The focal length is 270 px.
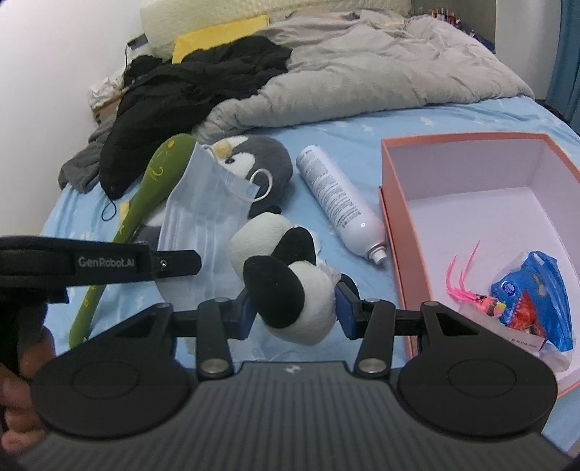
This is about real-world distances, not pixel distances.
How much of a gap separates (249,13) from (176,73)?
1.24 metres

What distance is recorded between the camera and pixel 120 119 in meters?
0.54

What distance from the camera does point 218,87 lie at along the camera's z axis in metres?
0.56

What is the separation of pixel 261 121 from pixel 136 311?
45.5cm

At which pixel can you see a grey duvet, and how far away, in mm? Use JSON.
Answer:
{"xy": [362, 73], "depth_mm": 514}

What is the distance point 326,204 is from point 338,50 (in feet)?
1.96

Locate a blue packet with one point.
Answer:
(533,301)

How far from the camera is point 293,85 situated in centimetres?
54.2

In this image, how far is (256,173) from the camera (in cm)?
38.4

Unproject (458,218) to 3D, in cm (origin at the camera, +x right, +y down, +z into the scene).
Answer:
(24.9, -0.8, 35.6)

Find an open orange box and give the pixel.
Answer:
(391, 203)

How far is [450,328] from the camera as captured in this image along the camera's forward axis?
0.07m

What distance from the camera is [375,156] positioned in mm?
474

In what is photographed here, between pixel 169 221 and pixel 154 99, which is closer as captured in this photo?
pixel 169 221

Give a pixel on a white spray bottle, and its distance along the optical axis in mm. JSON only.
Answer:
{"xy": [340, 203], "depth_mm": 361}

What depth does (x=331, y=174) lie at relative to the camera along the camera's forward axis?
39.5cm

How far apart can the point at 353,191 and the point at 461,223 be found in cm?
17.5

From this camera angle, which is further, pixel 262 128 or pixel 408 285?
pixel 262 128

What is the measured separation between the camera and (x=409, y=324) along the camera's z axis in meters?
0.08

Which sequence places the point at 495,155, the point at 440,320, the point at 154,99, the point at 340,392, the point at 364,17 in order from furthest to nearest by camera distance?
the point at 364,17, the point at 154,99, the point at 495,155, the point at 440,320, the point at 340,392

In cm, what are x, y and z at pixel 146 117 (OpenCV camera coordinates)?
(-33.1, -23.5, 49.6)
